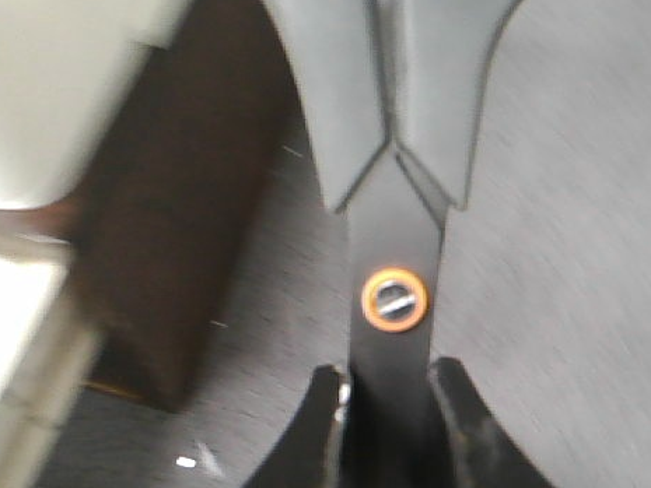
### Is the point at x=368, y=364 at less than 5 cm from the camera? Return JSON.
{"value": false}

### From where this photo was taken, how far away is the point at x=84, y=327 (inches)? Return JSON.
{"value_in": 10.8}

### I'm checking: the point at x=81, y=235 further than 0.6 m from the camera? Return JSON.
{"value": false}

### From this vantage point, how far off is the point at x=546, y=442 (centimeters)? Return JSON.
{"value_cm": 40.0}

